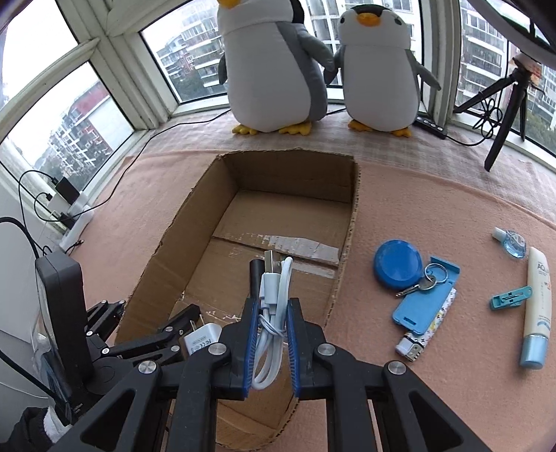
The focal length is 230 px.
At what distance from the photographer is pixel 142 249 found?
30.3cm

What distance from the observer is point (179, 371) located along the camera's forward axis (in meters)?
0.065

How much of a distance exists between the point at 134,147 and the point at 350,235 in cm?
65.3

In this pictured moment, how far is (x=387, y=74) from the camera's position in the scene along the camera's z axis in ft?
0.795

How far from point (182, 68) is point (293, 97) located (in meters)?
0.397

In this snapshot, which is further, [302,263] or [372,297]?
[302,263]

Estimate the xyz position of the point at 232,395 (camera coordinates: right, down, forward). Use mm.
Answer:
(-15, 56, 60)

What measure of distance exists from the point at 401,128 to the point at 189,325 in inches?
15.46

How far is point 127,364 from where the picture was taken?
118mm

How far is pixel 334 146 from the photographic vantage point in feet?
1.086

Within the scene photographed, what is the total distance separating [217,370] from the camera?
0.066 m

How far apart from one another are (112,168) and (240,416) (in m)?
0.650

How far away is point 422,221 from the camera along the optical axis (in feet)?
0.735

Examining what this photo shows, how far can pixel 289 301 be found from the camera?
0.378 ft

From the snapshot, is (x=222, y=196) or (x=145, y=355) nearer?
(x=145, y=355)

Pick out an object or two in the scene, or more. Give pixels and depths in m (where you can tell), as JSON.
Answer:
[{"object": "open cardboard box", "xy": [345, 240]}, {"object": "small bottle", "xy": [512, 242]}, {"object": "cylinder", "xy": [254, 274]}, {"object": "coiled white USB cable", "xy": [276, 281]}, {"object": "tripod", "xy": [512, 106]}, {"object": "lighter", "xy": [425, 338], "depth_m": 0.149}]

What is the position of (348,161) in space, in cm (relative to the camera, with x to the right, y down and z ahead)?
(6.9, -6.4, 21.3)

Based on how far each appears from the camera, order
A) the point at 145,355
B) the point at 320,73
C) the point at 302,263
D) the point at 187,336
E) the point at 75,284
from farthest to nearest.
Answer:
the point at 320,73
the point at 302,263
the point at 187,336
the point at 145,355
the point at 75,284
